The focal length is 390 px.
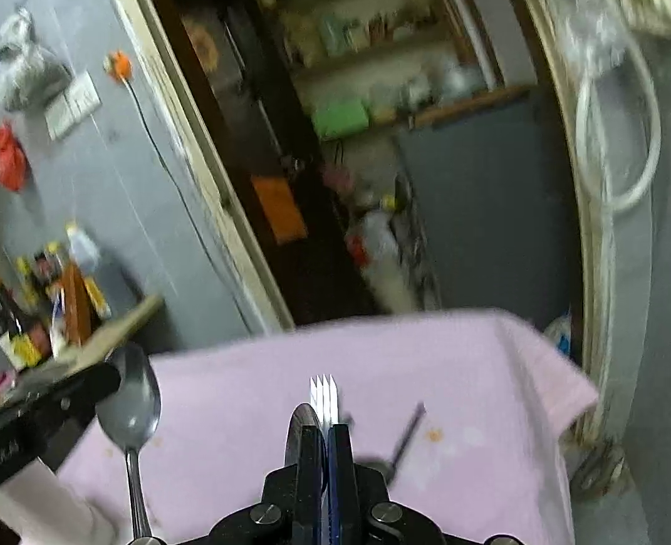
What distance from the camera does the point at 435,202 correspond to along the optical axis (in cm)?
98.2

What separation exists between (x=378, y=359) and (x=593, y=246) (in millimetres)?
566

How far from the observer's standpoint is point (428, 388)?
28.3 cm

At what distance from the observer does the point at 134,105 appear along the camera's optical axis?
25.15 inches

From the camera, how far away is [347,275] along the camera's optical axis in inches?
62.81

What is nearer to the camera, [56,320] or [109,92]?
[109,92]

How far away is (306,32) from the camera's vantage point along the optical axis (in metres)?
1.63

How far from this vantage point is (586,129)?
0.42m

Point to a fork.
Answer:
[322,394]

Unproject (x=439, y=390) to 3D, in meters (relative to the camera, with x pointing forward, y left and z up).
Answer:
(0.277, -0.080, -0.088)

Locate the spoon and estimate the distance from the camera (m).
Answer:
(132, 401), 0.164 m

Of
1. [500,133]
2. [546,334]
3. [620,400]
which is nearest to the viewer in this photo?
[620,400]

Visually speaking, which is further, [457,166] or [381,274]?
[381,274]

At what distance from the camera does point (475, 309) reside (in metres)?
1.10

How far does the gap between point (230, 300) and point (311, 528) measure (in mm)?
765

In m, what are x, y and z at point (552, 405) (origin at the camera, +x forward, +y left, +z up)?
(0.331, -0.224, -0.126)

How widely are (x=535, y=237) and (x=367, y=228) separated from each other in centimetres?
78.6

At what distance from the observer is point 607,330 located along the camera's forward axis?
2.183 feet

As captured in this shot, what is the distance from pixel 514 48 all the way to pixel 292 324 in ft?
3.87
